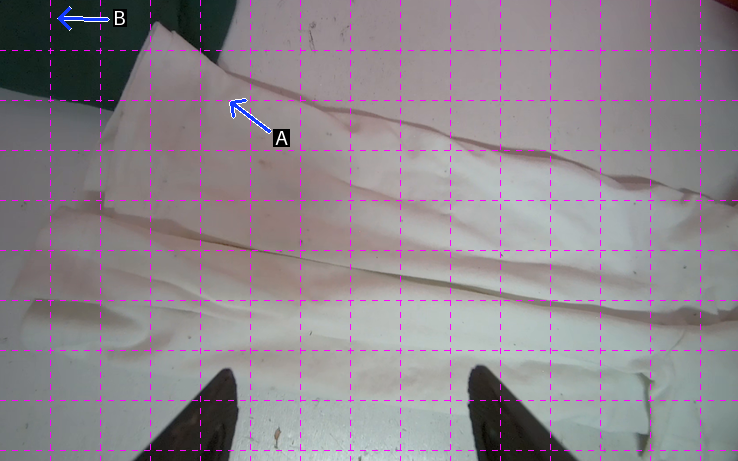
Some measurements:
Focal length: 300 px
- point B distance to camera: 14.2 cm
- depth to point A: 19.5 cm
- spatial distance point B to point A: 9.1 cm
